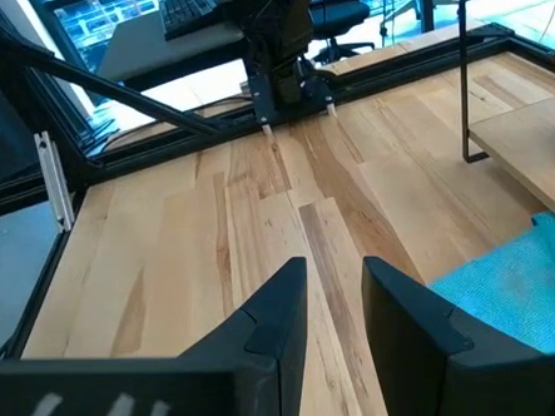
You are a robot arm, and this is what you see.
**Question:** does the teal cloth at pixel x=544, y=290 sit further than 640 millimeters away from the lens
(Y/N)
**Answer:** N

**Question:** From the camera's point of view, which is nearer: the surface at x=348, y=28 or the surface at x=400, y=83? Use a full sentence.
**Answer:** Of the surface at x=400, y=83 and the surface at x=348, y=28, the one nearer the lens is the surface at x=400, y=83.

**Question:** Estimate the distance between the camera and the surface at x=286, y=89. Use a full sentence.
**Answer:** Measured from the camera, the surface at x=286, y=89 is 645 millimeters away.

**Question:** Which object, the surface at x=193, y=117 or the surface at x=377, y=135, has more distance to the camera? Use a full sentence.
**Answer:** Seen from the camera, of the surface at x=193, y=117 and the surface at x=377, y=135 the further one is the surface at x=193, y=117.

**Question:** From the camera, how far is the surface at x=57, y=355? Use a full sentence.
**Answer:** Relative to the camera, the surface at x=57, y=355 sits at a depth of 420 millimeters.

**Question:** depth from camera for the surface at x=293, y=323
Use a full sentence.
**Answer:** Along the camera's viewing axis, the surface at x=293, y=323 is 69 millimeters out.

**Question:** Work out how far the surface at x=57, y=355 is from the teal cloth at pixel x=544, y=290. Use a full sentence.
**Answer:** The distance of the surface at x=57, y=355 from the teal cloth at pixel x=544, y=290 is about 452 millimeters.

